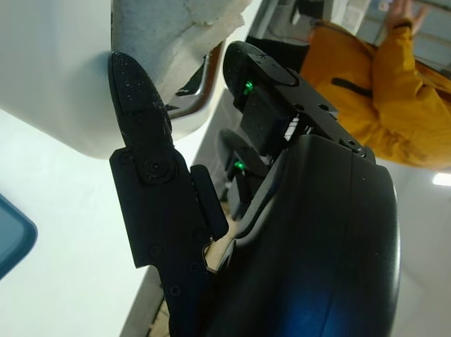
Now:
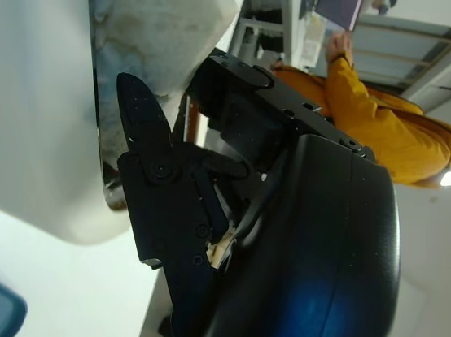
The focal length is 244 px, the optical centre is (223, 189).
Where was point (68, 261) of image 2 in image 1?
[79, 197]
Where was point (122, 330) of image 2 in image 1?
[125, 274]
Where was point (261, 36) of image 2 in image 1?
out of view
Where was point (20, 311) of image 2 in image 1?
[31, 236]
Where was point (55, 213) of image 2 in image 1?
[62, 112]
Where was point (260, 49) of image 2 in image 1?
[297, 13]
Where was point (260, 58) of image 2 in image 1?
[296, 24]
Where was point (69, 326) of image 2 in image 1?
[76, 260]
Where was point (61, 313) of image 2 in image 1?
[69, 246]
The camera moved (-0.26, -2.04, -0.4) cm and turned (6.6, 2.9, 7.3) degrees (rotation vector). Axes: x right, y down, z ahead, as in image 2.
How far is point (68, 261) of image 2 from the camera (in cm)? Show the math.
In image 1: (79, 197)
Lens distortion: small
With the camera's turn undone = (79, 197) rotated by (-6.6, -2.9, -7.3) degrees = (64, 246)
Parallax in y = 246 - 261 = -15 px
Pixels from centre = 246 - 189 = 57 px
Depth = (focal length * move down - pixels from centre * move ahead) / parallax = (244 * (-2.04) - 57 * (-0.4)) / (-15) = (-497.76 - (-22.8)) / (-15) = -474.96 / (-15) = 31.7 cm
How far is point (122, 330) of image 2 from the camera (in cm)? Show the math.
In image 1: (125, 274)
Lens distortion: small
With the camera's turn undone = (125, 274) rotated by (-6.6, -2.9, -7.3) degrees = (119, 323)
Parallax in y = 323 - 330 = -7 px, too small to triangulate
Depth ≈ 52.8 cm
